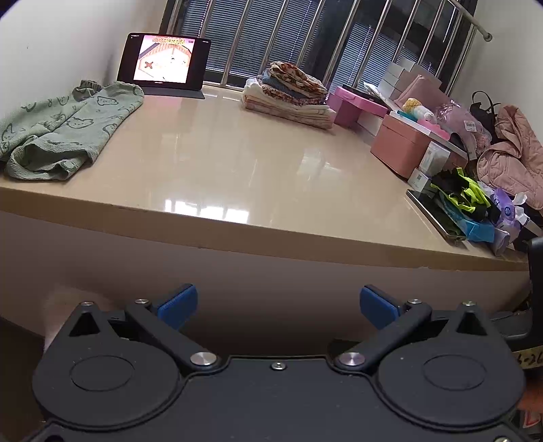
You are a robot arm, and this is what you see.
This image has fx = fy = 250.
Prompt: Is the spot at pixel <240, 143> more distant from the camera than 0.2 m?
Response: Yep.

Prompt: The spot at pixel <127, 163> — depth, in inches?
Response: 11.3 in.

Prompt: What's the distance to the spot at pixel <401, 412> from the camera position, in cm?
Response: 3.9 cm.

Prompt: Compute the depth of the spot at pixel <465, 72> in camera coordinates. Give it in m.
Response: 0.877 m.

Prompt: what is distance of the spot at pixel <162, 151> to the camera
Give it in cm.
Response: 33.6 cm.

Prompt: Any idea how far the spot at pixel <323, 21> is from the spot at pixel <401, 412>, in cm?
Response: 115.3 cm.

